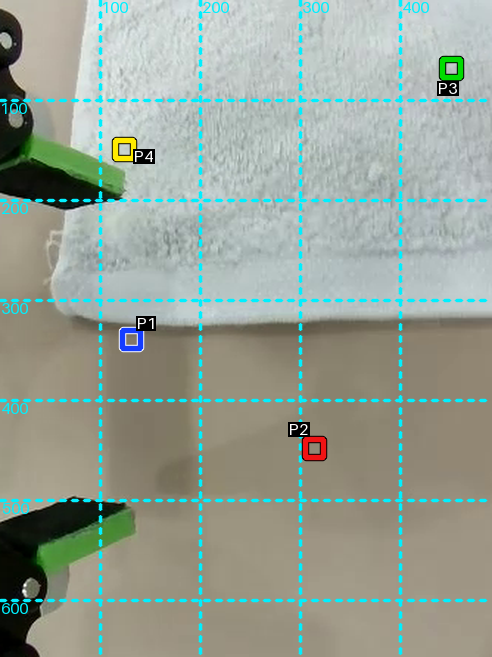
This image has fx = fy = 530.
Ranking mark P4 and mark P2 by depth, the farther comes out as mark P4.
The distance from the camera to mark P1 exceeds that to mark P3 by 0.03 meters.
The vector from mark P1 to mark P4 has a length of 0.06 meters.
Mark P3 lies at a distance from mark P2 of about 0.11 meters.
